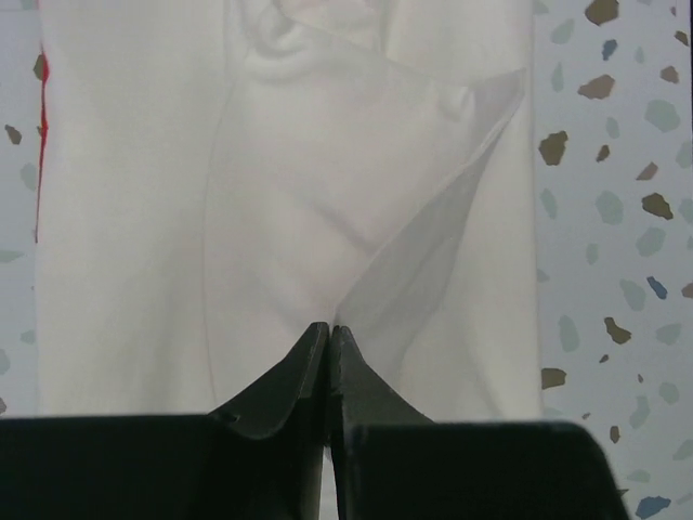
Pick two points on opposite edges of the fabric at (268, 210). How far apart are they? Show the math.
Physical span ~ 25.9 cm
Edge pixels: (40, 210), (532, 210)
Span in pixels = 532 - 40 = 492 px
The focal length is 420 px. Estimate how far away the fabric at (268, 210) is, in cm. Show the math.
Depth = focal length * physical span / span in pixels = 420 * 25.9 / 492 = 22.1 cm
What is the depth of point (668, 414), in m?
0.244
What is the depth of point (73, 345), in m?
0.219
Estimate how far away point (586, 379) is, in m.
0.240
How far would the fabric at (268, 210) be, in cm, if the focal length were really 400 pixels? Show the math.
Depth = focal length * physical span / span in pixels = 400 * 25.9 / 492 = 21.1 cm
